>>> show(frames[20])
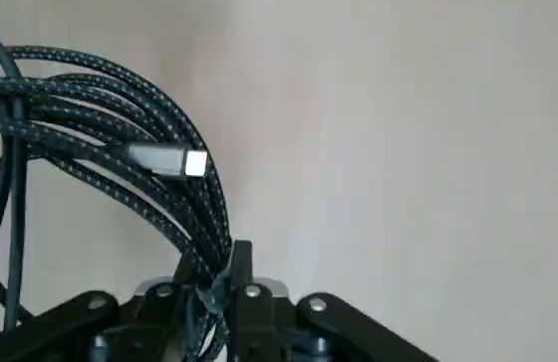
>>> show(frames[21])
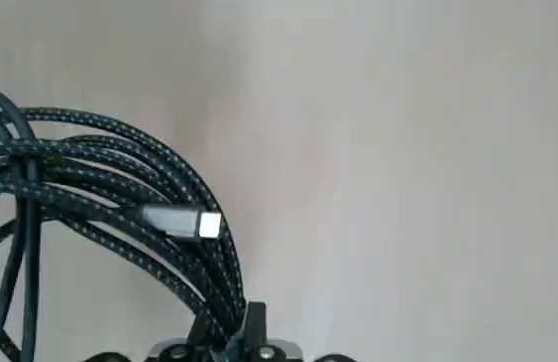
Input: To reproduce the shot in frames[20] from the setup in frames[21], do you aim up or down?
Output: down
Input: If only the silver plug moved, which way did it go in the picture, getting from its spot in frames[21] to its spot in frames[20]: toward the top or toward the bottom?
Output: toward the top
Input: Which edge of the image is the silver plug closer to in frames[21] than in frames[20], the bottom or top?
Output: bottom
